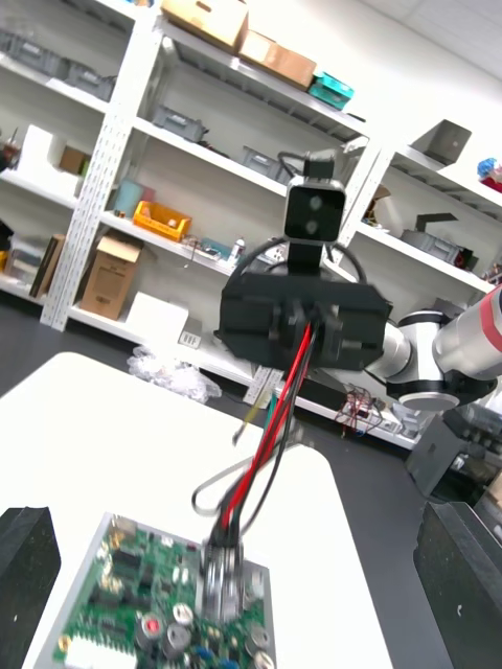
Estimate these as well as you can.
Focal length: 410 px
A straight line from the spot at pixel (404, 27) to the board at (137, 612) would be 10.7 feet long.
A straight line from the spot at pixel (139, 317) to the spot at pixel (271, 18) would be 6.5 feet long.
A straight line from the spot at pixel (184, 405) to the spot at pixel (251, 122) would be 7.1 feet long.
